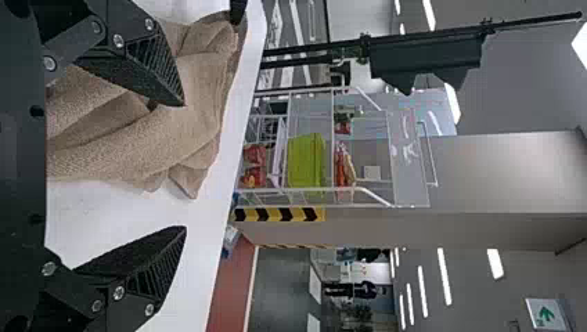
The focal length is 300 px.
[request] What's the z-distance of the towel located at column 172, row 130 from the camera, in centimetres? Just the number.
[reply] 33.1
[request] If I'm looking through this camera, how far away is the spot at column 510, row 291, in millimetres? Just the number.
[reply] 3328
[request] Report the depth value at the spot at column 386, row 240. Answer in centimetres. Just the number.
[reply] 258.6
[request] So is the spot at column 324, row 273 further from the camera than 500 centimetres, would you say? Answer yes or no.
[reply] yes
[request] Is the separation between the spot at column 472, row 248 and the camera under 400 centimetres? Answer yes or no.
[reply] yes
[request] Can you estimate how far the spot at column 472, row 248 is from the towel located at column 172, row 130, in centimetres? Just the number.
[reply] 290.9
